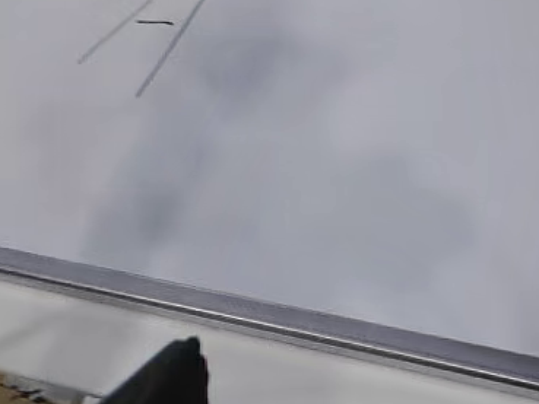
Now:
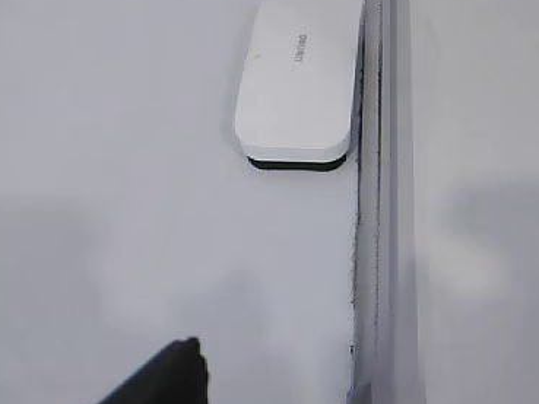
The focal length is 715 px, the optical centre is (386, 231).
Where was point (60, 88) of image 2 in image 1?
[405, 1]
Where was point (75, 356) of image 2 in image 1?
[412, 256]
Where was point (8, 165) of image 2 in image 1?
[360, 75]
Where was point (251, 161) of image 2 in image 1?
out of view
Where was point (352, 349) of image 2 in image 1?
out of view
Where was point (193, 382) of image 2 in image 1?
on the gripper
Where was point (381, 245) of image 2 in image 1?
out of view
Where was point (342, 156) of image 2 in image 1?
out of view
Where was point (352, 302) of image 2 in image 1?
out of view
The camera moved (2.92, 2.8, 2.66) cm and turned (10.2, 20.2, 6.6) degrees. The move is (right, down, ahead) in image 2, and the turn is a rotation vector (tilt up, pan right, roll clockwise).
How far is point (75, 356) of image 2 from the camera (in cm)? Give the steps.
Same point in image 1: (412, 256)
Lens distortion: small
Corrected for the turn = (412, 256) rotated by (-10.2, -20.2, -6.6) degrees = (160, 403)
Disparity in x = 160 - 75 = 85 px
Pixels from centre = 160 - 386 = -226 px
Depth = (focal length * move right - pixels from centre * move ahead) / disparity = (715 * 2.92 - (-226) * 2.66) / 85 = (2087.8 - (-601.16)) / 85 = 2688.96 / 85 = 31.6 cm
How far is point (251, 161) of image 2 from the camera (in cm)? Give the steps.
Same point in image 1: out of view, so can't triangulate
Estimated depth ≈ 38.3 cm
